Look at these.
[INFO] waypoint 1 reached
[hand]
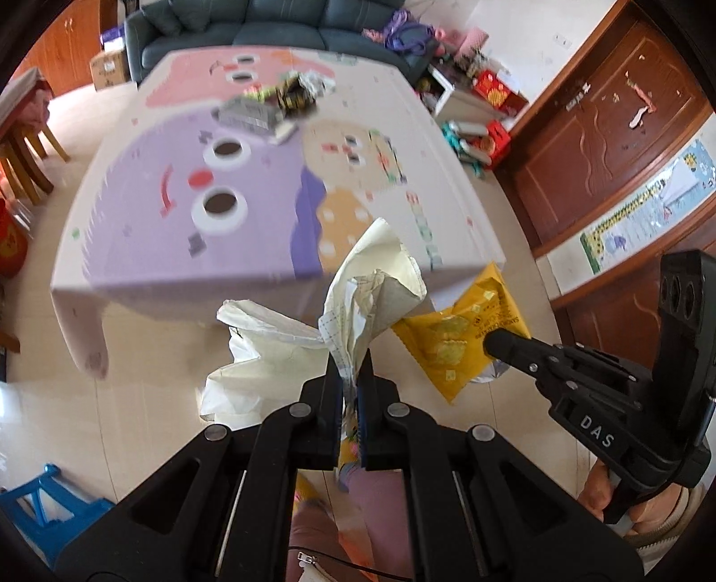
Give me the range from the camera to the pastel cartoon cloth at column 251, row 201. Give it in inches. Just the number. 11.7
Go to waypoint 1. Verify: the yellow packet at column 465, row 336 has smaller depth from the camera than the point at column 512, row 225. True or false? true
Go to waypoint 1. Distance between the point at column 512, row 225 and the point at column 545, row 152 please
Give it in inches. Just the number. 28.8
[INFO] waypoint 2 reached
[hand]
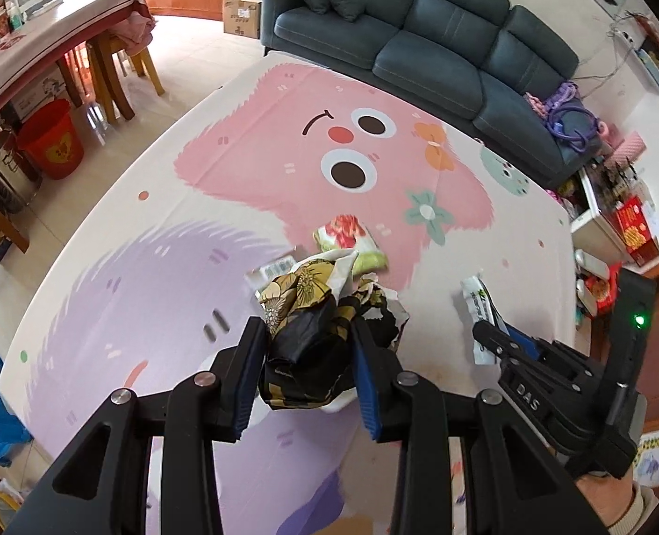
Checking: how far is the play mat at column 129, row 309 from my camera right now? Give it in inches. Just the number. 8.3
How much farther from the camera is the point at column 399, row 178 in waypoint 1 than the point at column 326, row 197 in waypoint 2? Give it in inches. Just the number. 3.5
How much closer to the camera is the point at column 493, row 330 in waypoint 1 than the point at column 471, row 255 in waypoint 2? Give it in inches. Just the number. 7.0
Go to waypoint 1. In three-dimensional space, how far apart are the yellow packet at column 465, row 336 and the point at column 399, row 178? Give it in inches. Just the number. 12.1
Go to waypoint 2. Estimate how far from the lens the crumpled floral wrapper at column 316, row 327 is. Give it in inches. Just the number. 4.4
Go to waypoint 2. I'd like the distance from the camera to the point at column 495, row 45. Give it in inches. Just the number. 50.6
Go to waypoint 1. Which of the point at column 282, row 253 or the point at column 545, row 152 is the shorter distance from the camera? point at column 282, row 253
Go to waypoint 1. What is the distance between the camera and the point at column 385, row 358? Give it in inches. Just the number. 38.4
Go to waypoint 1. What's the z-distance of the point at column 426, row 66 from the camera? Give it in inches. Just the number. 59.8
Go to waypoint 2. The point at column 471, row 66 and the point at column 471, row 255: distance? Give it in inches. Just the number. 73.3
